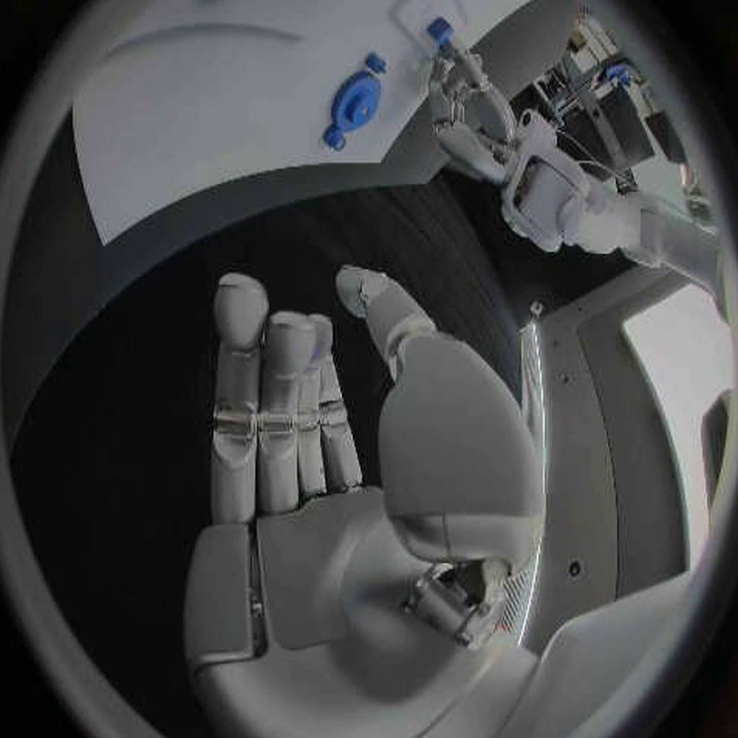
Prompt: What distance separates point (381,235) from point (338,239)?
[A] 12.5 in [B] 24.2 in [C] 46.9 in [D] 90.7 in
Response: A

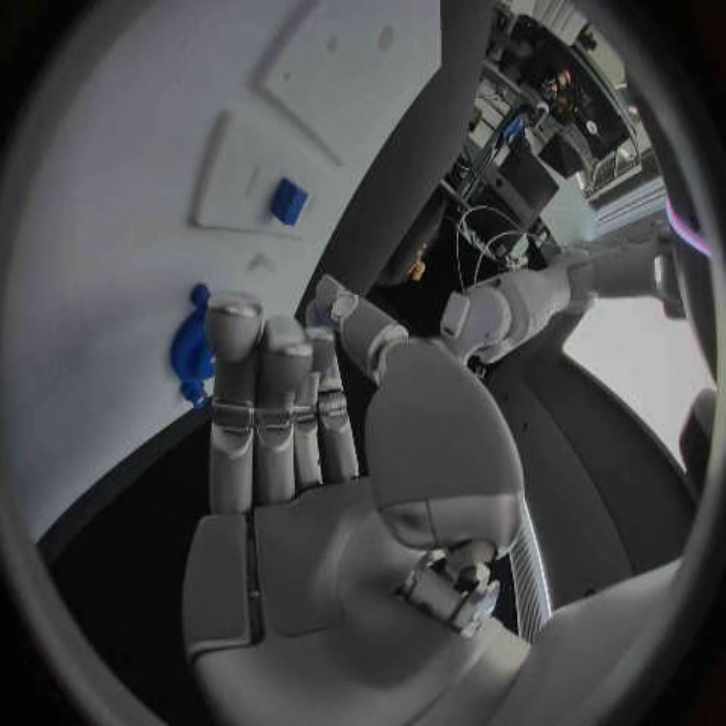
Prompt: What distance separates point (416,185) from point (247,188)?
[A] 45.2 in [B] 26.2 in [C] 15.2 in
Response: C

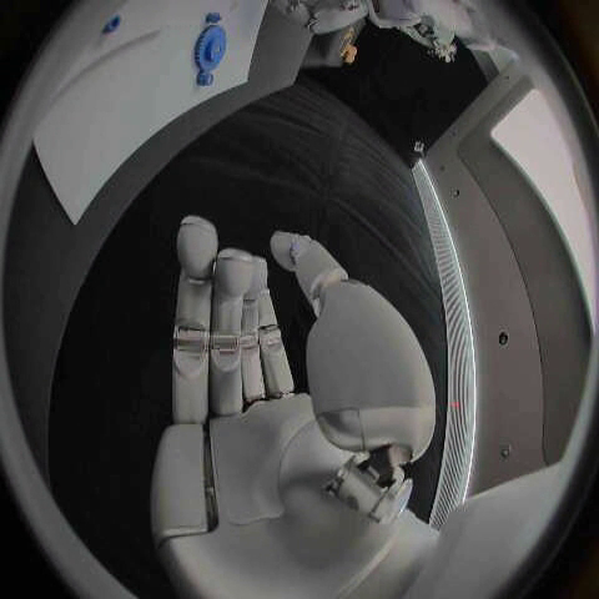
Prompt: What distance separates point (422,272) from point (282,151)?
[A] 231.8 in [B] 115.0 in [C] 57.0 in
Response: C

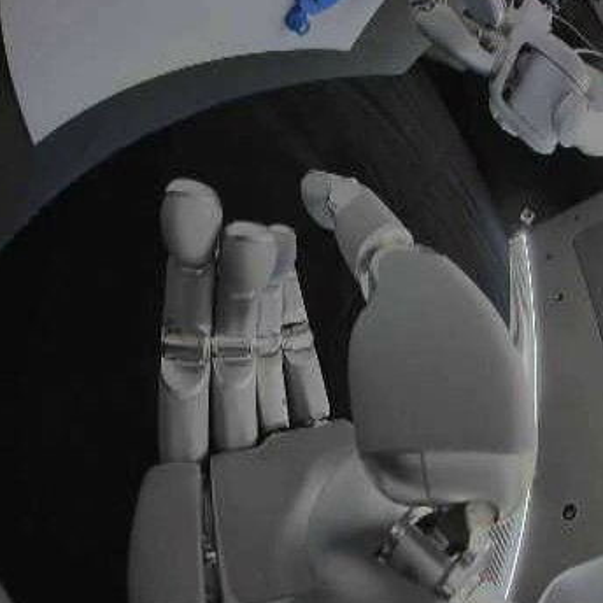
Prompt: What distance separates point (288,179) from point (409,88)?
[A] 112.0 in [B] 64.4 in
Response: B

